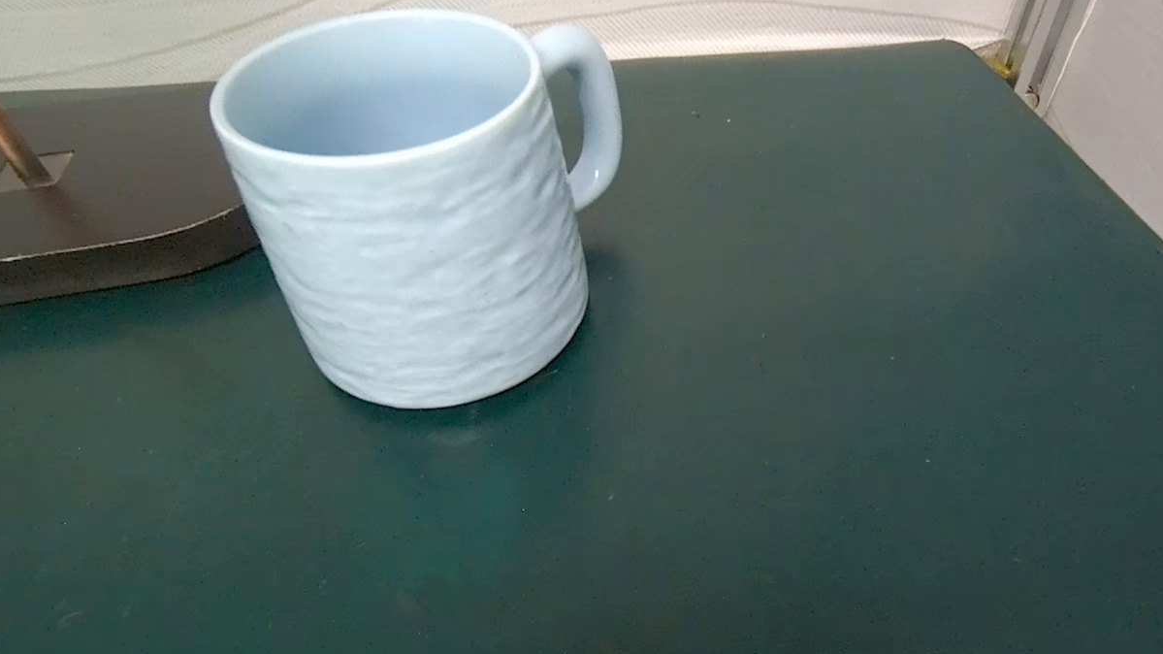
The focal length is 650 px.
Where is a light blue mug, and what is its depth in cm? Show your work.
Location: (383, 122)
Edges: (269, 261), (620, 124)
Size in pixels = sqrt((620 - 269)^2 + (261 - 124)^2) = 377 px
Real size: about 13.0 cm
Distance = focal length * real size / size in pixels = 650 * 13.0 / 377 = 22.4 cm
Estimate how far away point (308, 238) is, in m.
0.181
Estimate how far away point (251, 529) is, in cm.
19.7
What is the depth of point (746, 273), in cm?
27.9
